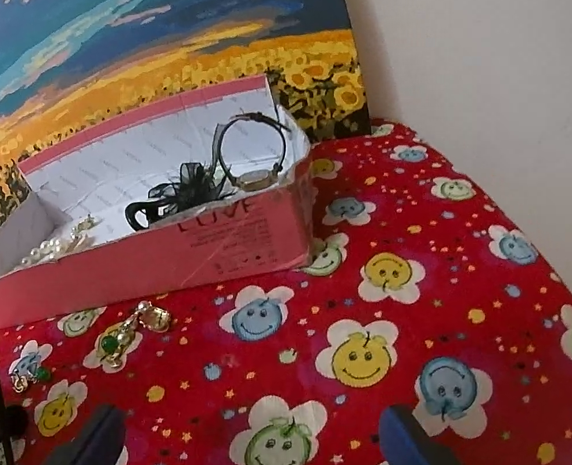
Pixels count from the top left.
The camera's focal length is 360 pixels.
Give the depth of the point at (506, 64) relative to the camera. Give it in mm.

375 millimeters

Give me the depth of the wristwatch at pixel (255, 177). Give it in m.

0.294 meters

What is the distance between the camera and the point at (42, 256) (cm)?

29.5 centimeters

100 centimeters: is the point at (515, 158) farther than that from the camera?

no

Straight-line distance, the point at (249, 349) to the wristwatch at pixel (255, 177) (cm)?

16.5 centimeters

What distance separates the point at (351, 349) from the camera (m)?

0.153 meters

